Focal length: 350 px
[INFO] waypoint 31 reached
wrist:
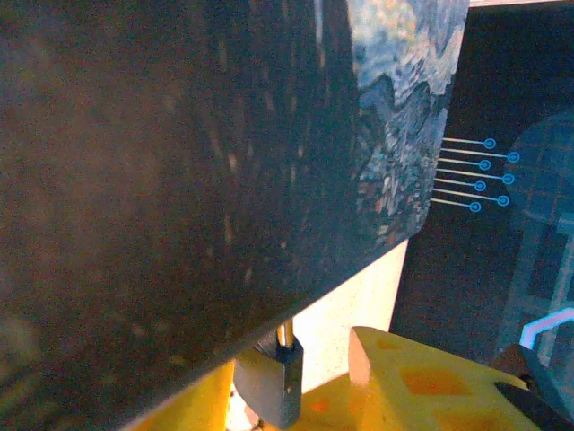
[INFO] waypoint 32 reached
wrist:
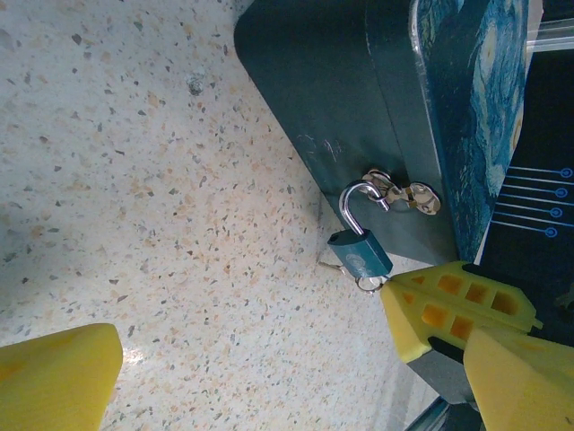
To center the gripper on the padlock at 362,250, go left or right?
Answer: Right
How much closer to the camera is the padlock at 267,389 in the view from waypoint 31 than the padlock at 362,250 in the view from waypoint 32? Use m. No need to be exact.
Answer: 0.08 m
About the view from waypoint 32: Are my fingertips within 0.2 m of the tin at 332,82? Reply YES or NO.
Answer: YES
